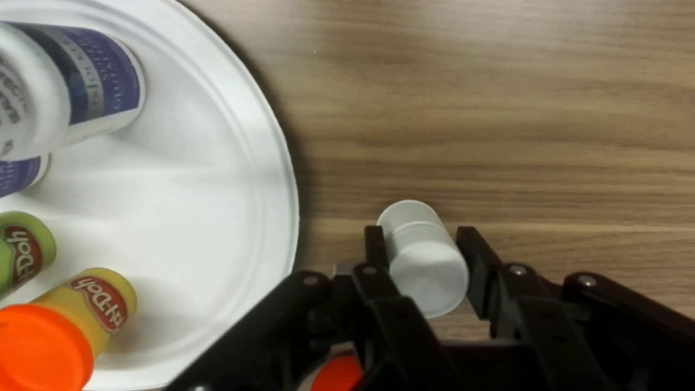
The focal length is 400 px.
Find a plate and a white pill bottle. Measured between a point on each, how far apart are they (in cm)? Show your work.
Plate: pixel (163, 200), depth ≈ 20.9 cm
White pill bottle: pixel (71, 71), depth ≈ 14.2 cm
Difference across the image ≈ 4.6 cm
Depth difference = 20.9 − 14.2 = 6.7 cm
Distance = √(difference across the image² + depth difference²) = √(4.6² + 6.7²) = 8.1 cm
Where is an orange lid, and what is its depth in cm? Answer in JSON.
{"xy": [46, 360], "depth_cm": 17.7}
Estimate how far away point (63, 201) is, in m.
0.211
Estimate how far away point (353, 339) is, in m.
0.123
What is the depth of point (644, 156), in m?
0.198
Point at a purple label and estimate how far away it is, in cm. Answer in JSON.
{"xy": [18, 171], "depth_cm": 18.4}
